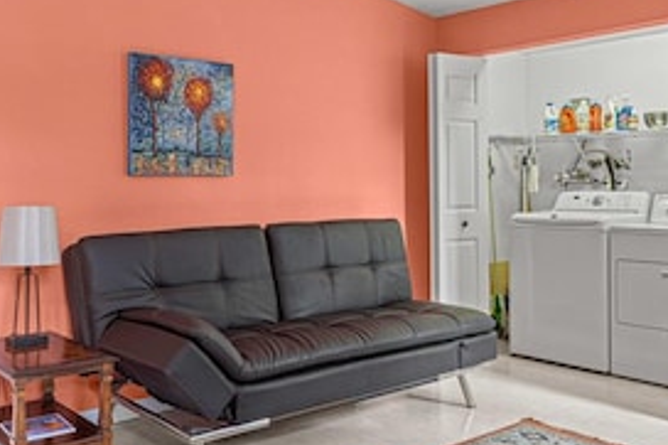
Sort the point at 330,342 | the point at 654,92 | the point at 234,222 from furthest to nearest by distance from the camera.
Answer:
the point at 654,92 → the point at 234,222 → the point at 330,342

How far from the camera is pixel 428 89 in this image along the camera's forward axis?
531cm

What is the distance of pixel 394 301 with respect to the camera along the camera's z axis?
176 inches

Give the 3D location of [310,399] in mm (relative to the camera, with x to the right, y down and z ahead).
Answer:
(-109, 755, 3299)

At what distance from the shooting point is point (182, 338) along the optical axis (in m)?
2.98

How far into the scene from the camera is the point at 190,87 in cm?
403

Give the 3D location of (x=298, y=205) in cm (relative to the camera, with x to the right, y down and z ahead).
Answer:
(-23, -12, 468)

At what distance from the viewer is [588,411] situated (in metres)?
4.12

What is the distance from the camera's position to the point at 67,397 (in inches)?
145

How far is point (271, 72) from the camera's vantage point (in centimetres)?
448

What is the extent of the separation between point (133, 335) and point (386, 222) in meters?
1.98

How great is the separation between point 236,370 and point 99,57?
1.76 m

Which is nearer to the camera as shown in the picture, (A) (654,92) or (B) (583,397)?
(B) (583,397)

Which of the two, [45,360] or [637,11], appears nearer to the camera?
[45,360]

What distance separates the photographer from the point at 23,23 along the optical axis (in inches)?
135

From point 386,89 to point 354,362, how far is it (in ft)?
7.74

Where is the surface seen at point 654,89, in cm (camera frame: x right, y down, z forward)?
(227, -96, 542)

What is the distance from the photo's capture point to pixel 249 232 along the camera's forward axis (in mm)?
4006

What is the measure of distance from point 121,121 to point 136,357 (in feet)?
4.42

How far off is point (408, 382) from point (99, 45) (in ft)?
7.42

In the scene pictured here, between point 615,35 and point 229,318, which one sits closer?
point 229,318

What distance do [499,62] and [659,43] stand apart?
1184 mm

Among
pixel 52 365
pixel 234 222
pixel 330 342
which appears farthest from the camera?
pixel 234 222
